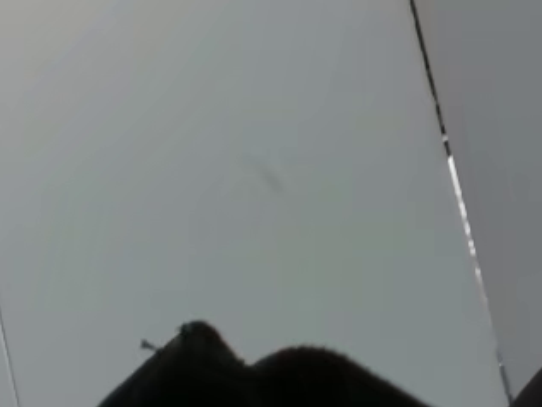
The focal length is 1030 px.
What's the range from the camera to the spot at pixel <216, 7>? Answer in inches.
35.8
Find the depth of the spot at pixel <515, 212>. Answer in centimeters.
87.6
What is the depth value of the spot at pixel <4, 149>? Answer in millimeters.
829
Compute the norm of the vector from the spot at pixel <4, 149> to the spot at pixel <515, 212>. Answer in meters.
0.423
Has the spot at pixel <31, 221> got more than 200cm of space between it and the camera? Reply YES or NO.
NO.
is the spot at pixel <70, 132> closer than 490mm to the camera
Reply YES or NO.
NO.
